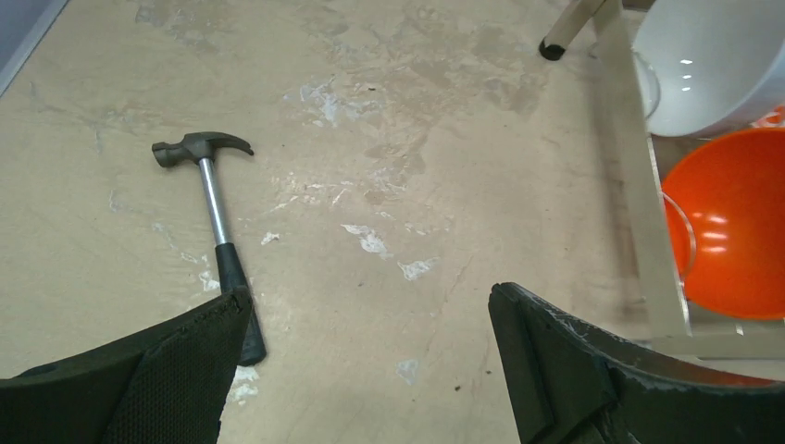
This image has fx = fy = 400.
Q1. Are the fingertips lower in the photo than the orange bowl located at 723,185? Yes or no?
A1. Yes.

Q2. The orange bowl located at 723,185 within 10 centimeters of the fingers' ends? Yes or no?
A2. No.

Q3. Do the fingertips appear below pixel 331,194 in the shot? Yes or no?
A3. Yes.

